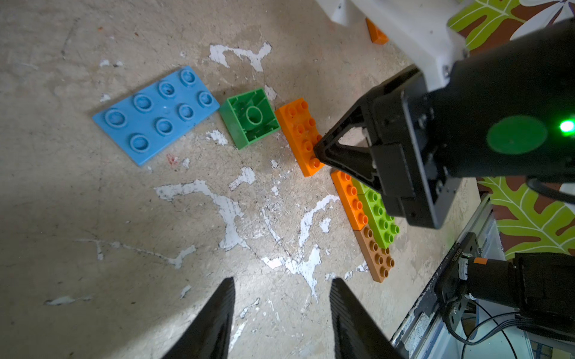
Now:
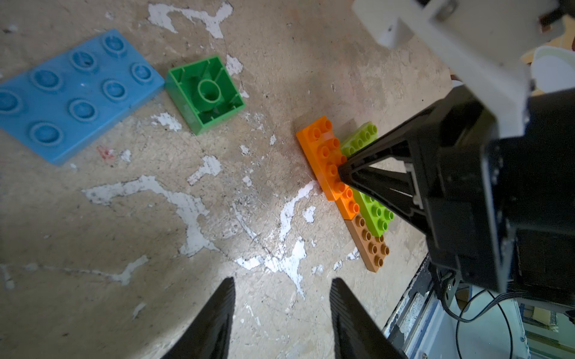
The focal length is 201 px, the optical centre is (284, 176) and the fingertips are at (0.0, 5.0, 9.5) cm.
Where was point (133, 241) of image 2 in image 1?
[186, 232]
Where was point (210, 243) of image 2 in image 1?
[243, 241]
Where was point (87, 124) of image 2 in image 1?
[165, 137]
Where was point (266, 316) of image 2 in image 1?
[284, 312]
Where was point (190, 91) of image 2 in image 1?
[238, 114]
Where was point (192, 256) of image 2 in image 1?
[228, 250]
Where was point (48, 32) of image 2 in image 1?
[142, 67]
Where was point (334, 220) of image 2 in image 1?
[346, 233]
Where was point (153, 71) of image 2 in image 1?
[213, 97]
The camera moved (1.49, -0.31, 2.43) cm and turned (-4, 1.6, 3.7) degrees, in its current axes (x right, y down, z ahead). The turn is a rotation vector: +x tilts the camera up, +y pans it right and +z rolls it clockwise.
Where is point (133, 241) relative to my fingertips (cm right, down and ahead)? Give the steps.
Same point in image 1: (186, 232)
Lens distortion: small
Corrected for the turn = (186, 232) rotated by (4, -1.6, -3.7) degrees = (184, 224)
Shift in x = 184 - 133 = 51 px
Pixels from centre = 184 - 284 = -100 px
Depth = (focal length · move right - pixels from centre · move ahead) / shift = (201 · 1.49 - (-100) · 2.43) / 51 = (299.49 - (-243)) / 51 = 542.49 / 51 = 10.6 cm
Right of the camera ≈ -8.0 cm
Down from the camera ≈ 3.2 cm
Offset = (right, down, depth) - fingertips = (-8.0, 3.2, 10.6) - (0.0, 5.0, 9.5) = (-8.0, -1.8, 1.1) cm
Is that point where the fingertips would close? no
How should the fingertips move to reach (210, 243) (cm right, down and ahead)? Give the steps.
Same point in image 1: (243, 241)
Lens distortion: small
Corrected for the turn = (243, 241) rotated by (4, -1.6, -3.7) degrees = (242, 229)
Shift in x = 242 - 210 = 32 px
Pixels from centre = 242 - 284 = -42 px
Depth = (focal length · move right - pixels from centre · move ahead) / shift = (201 · 1.49 - (-42) · 2.43) / 32 = (299.49 - (-102.06)) / 32 = 401.55 / 32 = 12.5 cm
Right of the camera ≈ -4.6 cm
Down from the camera ≈ 3.9 cm
Offset = (right, down, depth) - fingertips = (-4.6, 3.9, 12.5) - (0.0, 5.0, 9.5) = (-4.6, -1.1, 3.0) cm
Is that point where the fingertips would close? no
